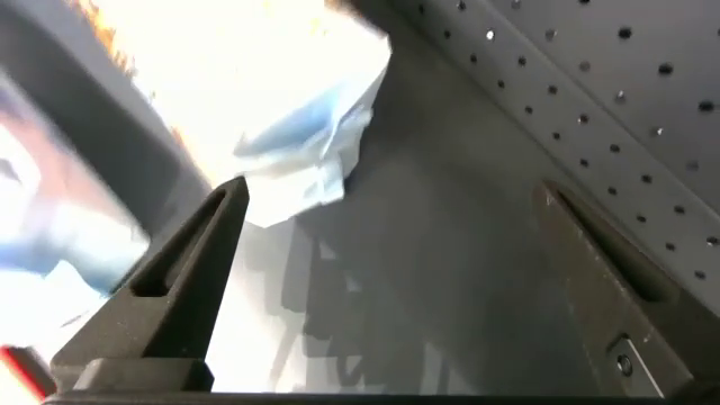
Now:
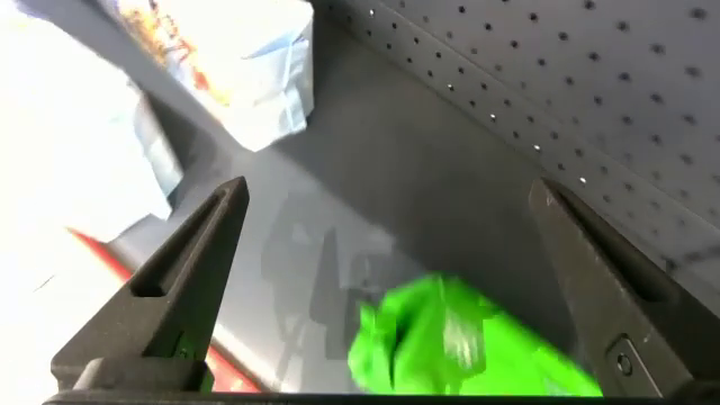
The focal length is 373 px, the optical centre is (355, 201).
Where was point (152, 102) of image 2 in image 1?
[114, 120]
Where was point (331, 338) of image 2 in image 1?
out of view
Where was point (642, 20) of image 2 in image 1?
out of view
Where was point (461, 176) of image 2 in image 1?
[553, 272]
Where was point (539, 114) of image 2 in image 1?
[701, 209]
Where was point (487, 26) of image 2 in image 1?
[659, 65]
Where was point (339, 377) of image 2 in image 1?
out of view
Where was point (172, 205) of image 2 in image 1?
hidden
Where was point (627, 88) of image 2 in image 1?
out of view
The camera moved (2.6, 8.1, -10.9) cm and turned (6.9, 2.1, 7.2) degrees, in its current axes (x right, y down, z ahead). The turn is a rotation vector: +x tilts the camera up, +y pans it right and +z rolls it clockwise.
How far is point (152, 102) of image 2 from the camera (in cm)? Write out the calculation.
In image 1: (114, 120)
Lens distortion: small
With the camera's turn undone = (114, 120) rotated by (-6.9, -2.1, -7.2) degrees = (92, 196)
Disparity in y = 196 - 102 = 94 px
Pixels from centre = 196 - 201 = -5 px
Depth = (focal length * move down - pixels from centre * move ahead) / disparity = (373 * 8.1 - (-5) * (-10.9)) / 94 = (3021.3 - 54.5) / 94 = 2966.8 / 94 = 31.6 cm
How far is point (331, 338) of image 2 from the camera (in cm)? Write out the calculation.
In image 1: out of view, so can't triangulate
Estimated depth ~ 26.0 cm
